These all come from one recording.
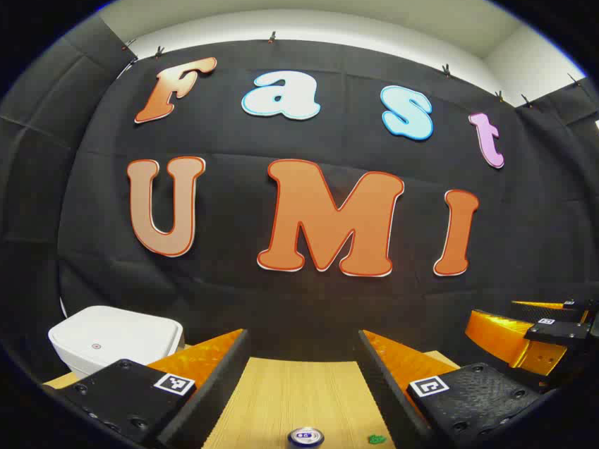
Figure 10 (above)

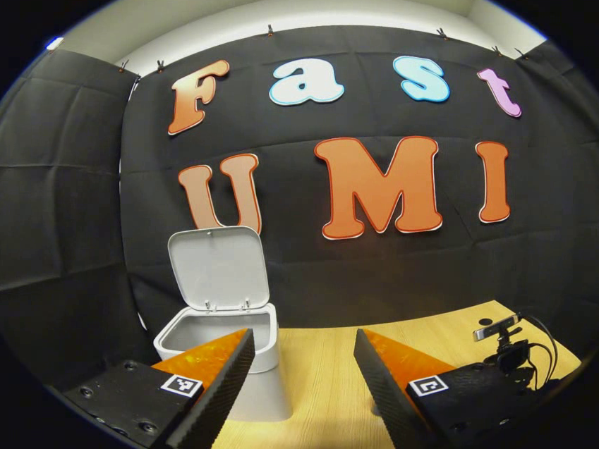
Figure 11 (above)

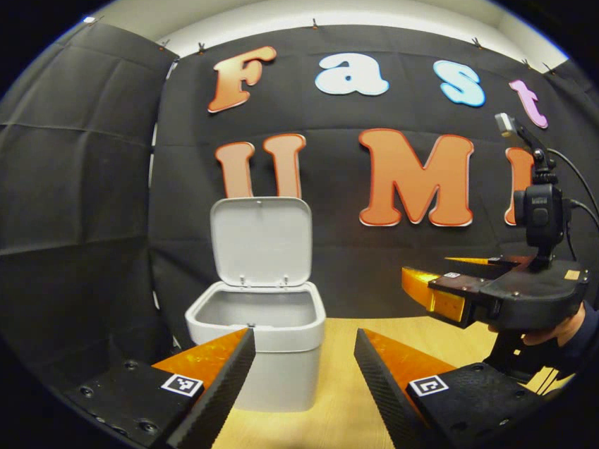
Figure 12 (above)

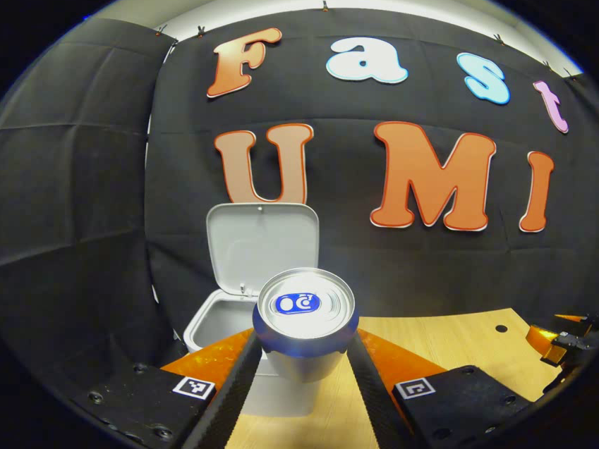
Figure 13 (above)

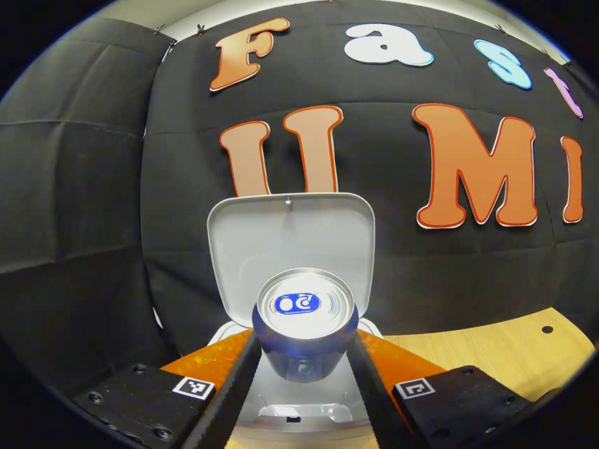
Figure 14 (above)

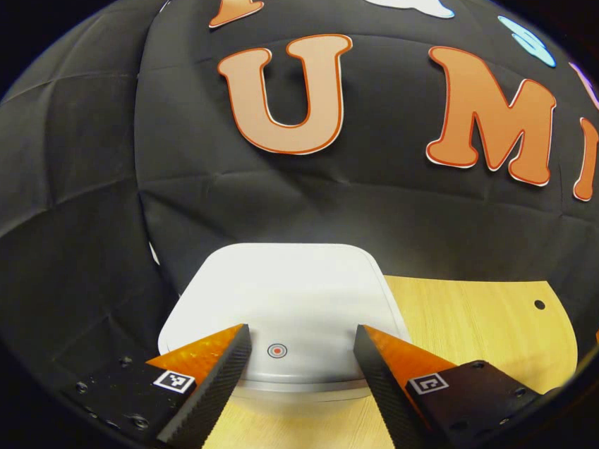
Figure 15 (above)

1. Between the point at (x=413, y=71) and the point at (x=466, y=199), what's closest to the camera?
point at (x=413, y=71)
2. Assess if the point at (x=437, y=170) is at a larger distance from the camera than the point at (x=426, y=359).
yes
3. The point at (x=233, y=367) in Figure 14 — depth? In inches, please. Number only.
3.4
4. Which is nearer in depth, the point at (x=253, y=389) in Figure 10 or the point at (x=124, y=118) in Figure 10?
point at (x=253, y=389) in Figure 10
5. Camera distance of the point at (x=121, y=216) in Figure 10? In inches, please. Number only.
25.0
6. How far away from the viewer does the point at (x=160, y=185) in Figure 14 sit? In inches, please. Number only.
22.4
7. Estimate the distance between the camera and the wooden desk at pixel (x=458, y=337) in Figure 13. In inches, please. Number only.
20.2
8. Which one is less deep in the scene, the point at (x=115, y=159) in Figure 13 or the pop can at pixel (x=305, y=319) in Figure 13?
pop can at pixel (x=305, y=319) in Figure 13
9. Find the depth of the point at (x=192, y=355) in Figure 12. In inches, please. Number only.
3.8
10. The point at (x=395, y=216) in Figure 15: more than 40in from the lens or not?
no
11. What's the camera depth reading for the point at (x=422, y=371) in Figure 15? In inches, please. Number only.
2.9
